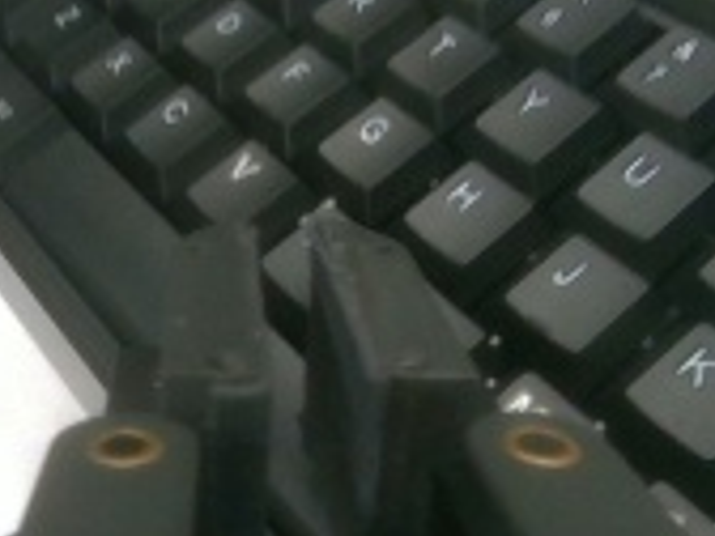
What distance separates pixel 449,31 from the camera? (in m) Return JSON.
=> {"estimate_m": 0.153}
Is pixel 610,44 nearer the camera than pixel 146,453, or is it the reverse? Return JSON.
=> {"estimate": "pixel 146,453"}
What distance separates pixel 44,436 from the camera? (in m) Return JSON.
=> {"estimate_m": 0.145}
What's the distance to pixel 474,197 from the camera position? (in m) Return JSON.
=> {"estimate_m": 0.136}
what depth is pixel 632,316 at
(in m) Return JSON.
=> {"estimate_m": 0.123}
